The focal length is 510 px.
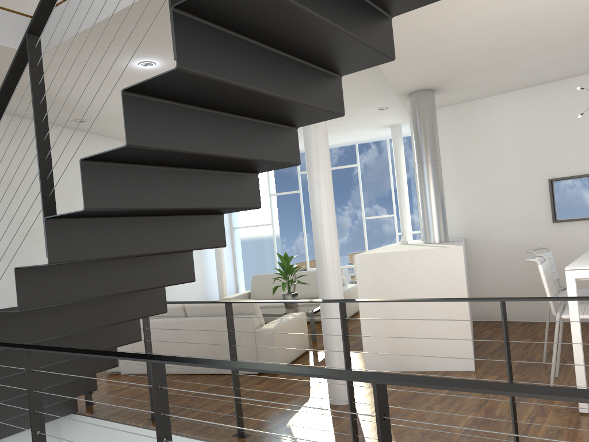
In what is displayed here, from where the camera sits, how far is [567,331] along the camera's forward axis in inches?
170

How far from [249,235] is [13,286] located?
4565 millimetres

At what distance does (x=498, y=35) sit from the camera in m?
3.34

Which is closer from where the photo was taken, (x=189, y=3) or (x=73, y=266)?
(x=189, y=3)

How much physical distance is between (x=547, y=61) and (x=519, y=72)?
10.1 inches

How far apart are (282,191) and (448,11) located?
5816 millimetres

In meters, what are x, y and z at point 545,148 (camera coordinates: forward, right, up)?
(4.72, 2.33, 0.79)

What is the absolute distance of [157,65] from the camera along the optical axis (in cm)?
386

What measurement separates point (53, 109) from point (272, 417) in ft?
11.6

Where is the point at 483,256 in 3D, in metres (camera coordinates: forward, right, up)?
(5.09, 1.89, -0.23)

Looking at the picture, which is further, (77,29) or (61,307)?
(77,29)

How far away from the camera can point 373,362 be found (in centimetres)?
365

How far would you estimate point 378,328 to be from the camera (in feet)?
11.9

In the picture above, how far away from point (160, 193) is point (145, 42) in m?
1.94

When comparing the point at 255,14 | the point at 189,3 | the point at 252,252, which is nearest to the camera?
the point at 189,3

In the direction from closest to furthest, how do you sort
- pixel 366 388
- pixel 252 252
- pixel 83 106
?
pixel 366 388 < pixel 83 106 < pixel 252 252

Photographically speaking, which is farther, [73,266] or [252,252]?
[252,252]

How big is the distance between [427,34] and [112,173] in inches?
90.7

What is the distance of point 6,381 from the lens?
2.58 m

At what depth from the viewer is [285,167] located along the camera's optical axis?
2289 millimetres

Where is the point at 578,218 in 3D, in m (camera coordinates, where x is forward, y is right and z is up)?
(4.59, 2.56, 0.14)

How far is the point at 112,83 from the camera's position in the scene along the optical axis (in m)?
4.15

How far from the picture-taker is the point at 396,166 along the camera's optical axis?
6.92 meters
